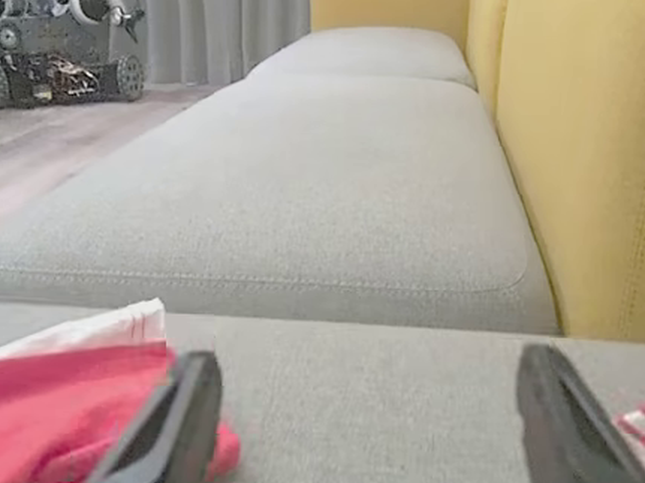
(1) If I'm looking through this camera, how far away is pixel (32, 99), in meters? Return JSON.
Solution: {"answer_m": 3.28}
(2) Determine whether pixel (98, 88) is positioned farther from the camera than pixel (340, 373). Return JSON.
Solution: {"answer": true}
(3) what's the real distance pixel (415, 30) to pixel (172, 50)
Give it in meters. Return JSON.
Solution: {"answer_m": 1.64}
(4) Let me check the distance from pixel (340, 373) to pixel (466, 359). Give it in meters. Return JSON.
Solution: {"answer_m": 0.08}
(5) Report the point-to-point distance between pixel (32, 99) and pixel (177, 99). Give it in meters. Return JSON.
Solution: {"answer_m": 0.61}
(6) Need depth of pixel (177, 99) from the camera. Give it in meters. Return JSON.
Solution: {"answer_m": 3.48}
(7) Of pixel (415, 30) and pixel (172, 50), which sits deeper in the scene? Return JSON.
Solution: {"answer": "pixel (172, 50)"}
